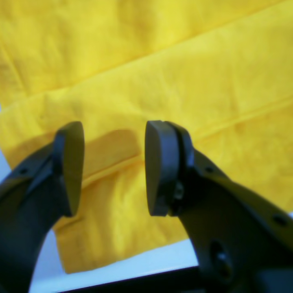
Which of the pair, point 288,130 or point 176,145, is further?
point 288,130

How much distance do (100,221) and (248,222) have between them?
0.103 meters

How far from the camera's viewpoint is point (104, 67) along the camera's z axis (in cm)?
13.5

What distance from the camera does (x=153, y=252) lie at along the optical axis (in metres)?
0.155

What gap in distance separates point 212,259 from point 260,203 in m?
0.028

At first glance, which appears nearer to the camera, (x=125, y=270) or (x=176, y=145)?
(x=176, y=145)

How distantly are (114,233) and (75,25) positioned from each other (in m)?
0.134

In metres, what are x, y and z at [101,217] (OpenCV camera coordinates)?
(-0.030, 0.047, 0.144)

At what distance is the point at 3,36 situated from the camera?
0.422 ft

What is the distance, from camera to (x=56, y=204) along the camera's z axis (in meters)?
0.090

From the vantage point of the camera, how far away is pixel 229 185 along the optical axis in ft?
0.245

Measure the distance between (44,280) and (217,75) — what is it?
0.638 feet

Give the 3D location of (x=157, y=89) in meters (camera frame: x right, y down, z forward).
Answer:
(0.006, -0.034, 0.132)

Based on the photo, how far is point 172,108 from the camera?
13.4cm

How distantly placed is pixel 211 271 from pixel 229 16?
12.8cm

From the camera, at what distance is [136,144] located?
0.137 m

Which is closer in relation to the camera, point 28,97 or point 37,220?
point 37,220

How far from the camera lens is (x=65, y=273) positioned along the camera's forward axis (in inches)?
6.44

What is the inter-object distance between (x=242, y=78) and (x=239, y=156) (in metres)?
0.046

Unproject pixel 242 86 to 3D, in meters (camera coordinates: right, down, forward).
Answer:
(0.054, -0.034, 0.132)

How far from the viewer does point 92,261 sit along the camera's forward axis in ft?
0.492
